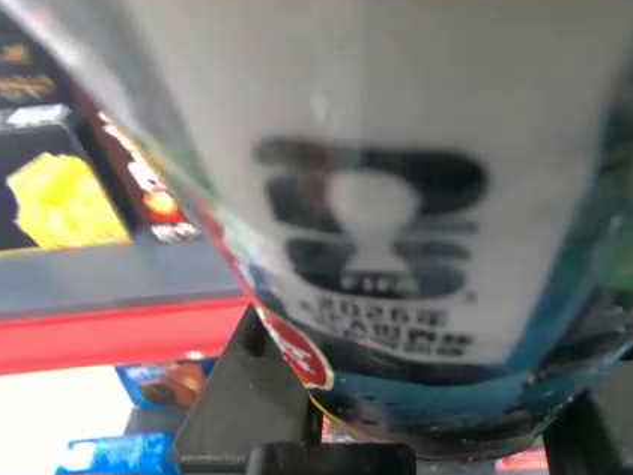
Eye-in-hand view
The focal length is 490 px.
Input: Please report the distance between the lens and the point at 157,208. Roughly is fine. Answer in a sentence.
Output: The camera's distance to the point at 157,208 comes out to 0.37 metres.
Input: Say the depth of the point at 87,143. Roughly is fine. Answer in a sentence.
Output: The distance between the lens and the point at 87,143 is 0.35 metres.
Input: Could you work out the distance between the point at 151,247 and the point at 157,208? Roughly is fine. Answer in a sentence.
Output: The actual distance between the point at 151,247 and the point at 157,208 is close to 0.03 metres.
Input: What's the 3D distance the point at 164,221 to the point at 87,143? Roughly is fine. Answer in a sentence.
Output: The real-world distance between the point at 164,221 and the point at 87,143 is approximately 0.07 metres.
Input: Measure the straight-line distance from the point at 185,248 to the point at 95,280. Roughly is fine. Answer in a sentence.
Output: Taking depth into account, the point at 185,248 and the point at 95,280 are 0.06 metres apart.
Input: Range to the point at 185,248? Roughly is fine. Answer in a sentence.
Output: Relative to the camera, the point at 185,248 sits at a depth of 0.38 metres.
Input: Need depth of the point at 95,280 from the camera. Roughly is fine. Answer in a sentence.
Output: The point at 95,280 sits 0.37 metres from the camera.
